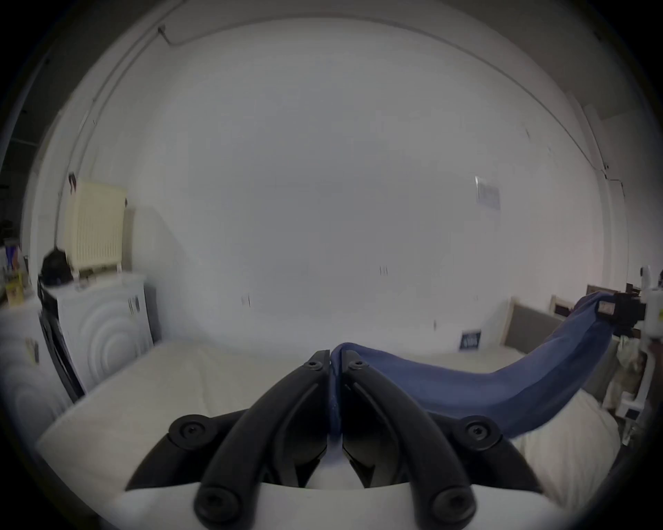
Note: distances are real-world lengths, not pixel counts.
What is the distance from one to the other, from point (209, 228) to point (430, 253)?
3.605 ft

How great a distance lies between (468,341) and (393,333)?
21.28 inches

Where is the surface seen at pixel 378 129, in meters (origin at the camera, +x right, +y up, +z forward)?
(0.243, 0.703, 0.841)

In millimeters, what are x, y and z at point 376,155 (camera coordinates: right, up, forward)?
(218, 542, 851)

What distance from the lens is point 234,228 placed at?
2.765 feet

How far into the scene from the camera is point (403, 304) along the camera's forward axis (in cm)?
91.2

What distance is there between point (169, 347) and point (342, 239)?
98.5cm

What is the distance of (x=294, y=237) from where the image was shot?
861mm

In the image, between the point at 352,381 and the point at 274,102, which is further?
the point at 274,102

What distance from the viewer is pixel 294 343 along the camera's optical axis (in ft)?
2.946

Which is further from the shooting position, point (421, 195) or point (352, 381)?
point (421, 195)

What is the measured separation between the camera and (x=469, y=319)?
947 millimetres

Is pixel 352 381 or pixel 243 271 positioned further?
pixel 243 271

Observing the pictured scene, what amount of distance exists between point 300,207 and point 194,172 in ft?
2.093

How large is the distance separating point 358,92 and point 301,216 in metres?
0.804

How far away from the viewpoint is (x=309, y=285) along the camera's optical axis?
88.0 cm

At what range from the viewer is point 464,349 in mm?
952

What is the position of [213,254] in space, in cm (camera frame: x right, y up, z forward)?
(-57.7, 5.3, 84.6)

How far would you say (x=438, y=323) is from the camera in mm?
935

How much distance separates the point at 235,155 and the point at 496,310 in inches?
69.47

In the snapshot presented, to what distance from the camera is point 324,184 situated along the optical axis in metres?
0.849
